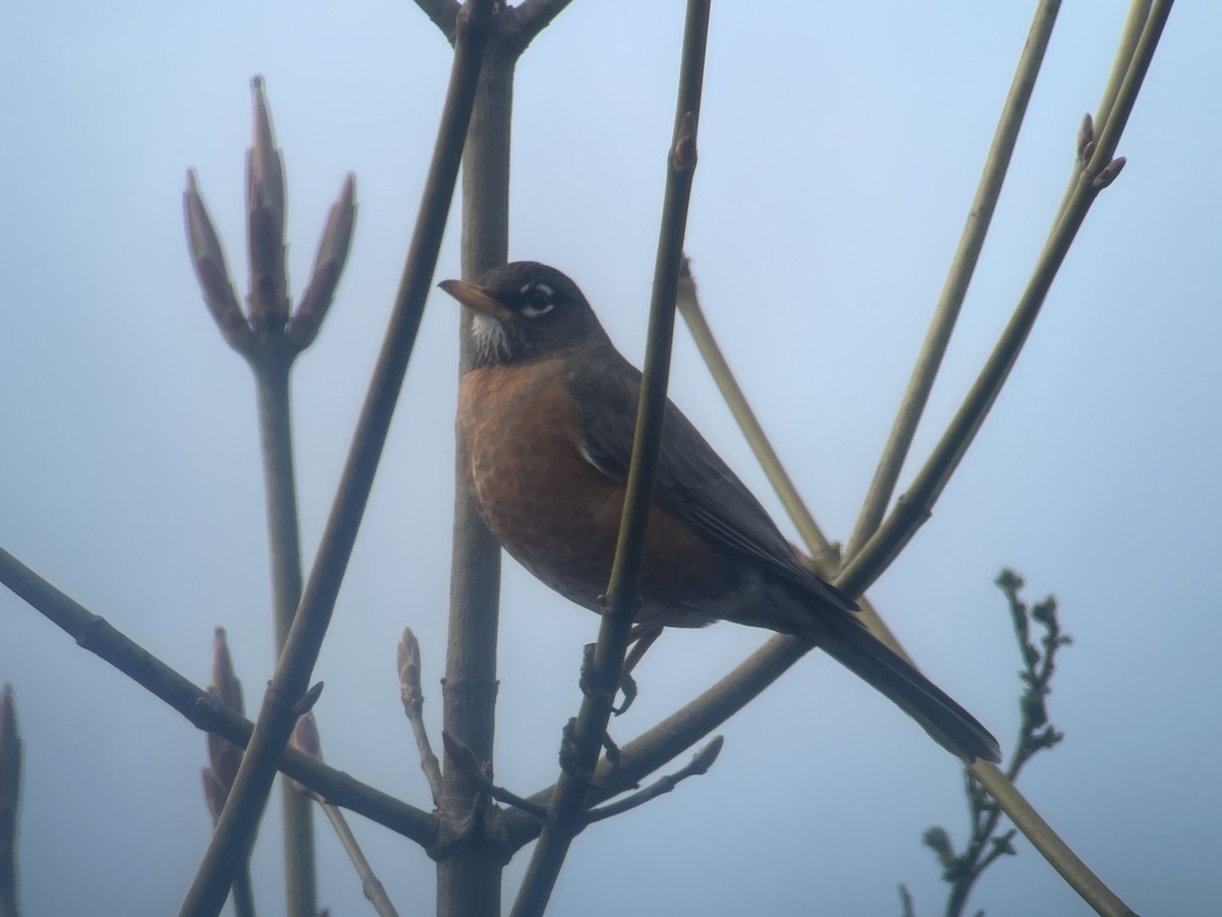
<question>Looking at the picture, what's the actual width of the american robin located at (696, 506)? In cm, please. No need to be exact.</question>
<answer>approximately 7 centimeters</answer>
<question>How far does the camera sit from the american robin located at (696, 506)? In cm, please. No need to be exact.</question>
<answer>approximately 55 centimeters</answer>
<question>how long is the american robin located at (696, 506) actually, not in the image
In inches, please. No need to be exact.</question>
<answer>approximately 9 inches</answer>
